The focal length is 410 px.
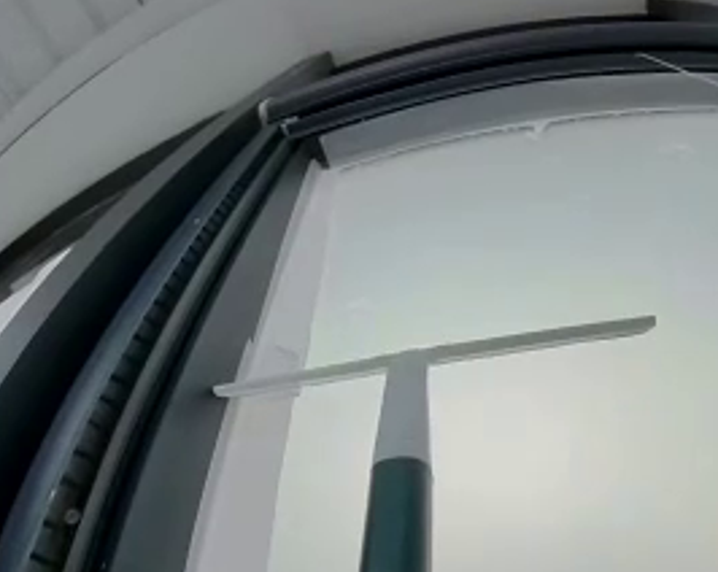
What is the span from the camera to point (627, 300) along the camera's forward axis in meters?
0.22

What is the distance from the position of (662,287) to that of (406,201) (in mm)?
249

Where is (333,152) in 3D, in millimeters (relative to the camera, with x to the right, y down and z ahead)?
(-34, -173, 552)

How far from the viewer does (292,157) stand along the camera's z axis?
0.49 metres

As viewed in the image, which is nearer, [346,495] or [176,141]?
[346,495]

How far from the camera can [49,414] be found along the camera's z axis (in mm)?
168

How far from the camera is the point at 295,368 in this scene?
259 millimetres

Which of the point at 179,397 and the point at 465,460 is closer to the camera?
the point at 465,460

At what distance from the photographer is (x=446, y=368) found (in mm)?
221

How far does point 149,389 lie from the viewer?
0.19m

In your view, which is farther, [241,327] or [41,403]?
[241,327]

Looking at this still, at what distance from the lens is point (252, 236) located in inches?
13.45

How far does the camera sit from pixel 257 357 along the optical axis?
0.28 meters

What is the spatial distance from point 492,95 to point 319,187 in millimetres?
228

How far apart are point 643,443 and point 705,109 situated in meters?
0.53

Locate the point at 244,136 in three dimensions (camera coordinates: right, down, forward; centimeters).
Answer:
(-12.6, -17.0, 47.1)

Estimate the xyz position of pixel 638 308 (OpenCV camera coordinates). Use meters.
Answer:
(0.161, 0.004, 0.212)

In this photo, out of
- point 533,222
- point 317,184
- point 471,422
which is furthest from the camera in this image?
point 317,184

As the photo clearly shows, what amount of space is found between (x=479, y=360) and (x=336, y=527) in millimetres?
118

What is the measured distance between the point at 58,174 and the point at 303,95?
130.4 centimetres

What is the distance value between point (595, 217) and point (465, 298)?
135mm

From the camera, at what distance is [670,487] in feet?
0.41

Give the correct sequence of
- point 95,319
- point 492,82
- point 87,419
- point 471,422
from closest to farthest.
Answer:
point 87,419, point 471,422, point 95,319, point 492,82
